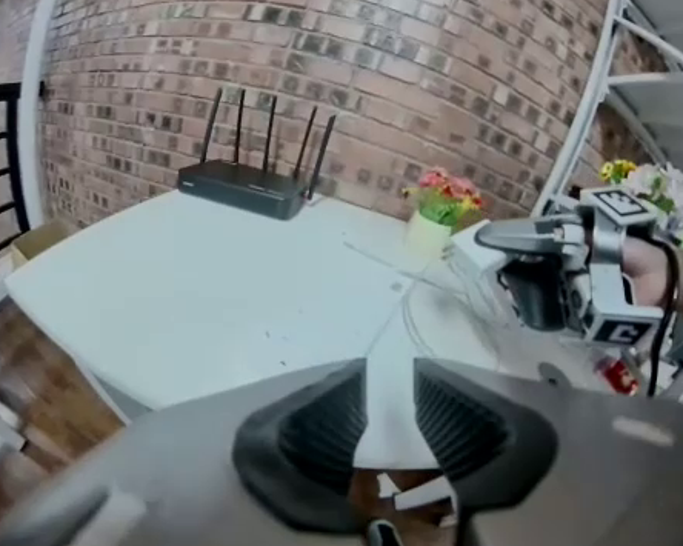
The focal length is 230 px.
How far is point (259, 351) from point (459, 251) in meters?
0.218

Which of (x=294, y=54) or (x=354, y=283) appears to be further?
(x=294, y=54)

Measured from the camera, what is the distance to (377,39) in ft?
1.319

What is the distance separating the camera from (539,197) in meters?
0.507

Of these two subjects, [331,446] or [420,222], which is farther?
[420,222]

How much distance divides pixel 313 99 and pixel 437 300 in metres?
0.568

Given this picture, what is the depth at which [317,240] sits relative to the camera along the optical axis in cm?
41.1

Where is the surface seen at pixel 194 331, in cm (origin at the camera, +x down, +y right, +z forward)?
(5.6, -13.6, 20.1)

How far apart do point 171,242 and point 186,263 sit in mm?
57

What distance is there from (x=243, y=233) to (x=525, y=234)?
14.91 inches

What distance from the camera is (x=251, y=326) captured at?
227 millimetres

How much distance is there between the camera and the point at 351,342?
0.797ft

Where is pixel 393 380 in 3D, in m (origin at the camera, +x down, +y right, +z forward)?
(0.106, 0.048, 0.214)

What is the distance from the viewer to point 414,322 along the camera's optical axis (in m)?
0.293

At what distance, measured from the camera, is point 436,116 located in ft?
1.588

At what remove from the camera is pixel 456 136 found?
1.647ft

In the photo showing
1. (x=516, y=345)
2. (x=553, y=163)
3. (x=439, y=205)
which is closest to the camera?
(x=516, y=345)

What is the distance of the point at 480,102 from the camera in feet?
1.447

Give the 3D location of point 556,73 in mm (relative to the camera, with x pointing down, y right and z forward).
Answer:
(-562, 592, 336)

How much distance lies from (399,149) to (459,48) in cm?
32.4

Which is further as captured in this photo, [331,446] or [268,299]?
[268,299]

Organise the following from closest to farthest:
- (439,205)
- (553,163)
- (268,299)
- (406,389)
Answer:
1. (406,389)
2. (268,299)
3. (439,205)
4. (553,163)

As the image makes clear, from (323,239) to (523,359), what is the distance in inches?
15.02
